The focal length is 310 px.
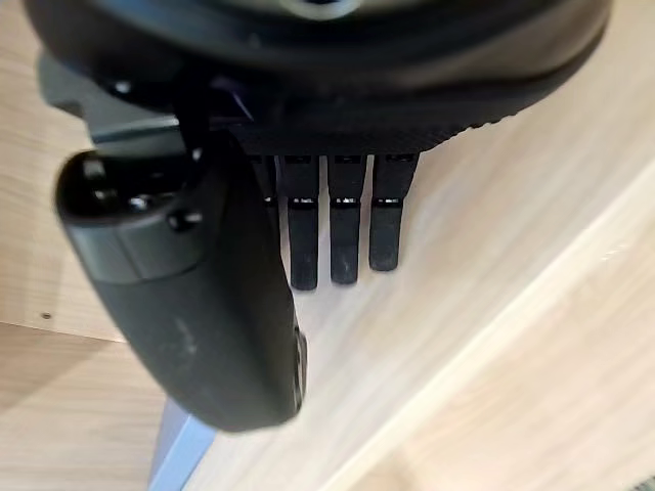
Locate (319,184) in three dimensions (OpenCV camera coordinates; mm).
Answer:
(-5, -27, 133)

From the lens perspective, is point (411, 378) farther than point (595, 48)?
Yes

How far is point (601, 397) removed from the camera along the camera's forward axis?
0.166 metres

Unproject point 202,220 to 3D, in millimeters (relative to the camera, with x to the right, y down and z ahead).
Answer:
(-19, -4, 47)

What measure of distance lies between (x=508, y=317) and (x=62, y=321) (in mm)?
473

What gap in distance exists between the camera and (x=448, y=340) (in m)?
0.119

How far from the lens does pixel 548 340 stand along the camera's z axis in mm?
142

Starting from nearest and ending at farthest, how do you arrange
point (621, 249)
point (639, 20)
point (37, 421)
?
point (639, 20)
point (621, 249)
point (37, 421)

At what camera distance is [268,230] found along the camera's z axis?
0.212ft

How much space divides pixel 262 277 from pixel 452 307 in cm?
8.6

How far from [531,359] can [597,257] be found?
6.9 centimetres

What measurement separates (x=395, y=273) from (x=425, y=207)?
33 mm

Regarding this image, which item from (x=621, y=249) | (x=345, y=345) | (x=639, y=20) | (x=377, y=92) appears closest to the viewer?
(x=377, y=92)

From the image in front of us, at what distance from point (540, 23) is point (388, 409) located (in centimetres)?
13.9

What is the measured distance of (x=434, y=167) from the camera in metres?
0.131

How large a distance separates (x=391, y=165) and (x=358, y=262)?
58 mm

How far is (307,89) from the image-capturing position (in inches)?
2.05

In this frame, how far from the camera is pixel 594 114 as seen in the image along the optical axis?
0.297 feet

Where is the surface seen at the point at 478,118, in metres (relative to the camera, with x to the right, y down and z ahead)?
(0.030, -0.027, 0.065)

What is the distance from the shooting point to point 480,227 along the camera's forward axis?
11.3cm

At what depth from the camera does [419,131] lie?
6.8cm

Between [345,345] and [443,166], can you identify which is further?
[345,345]
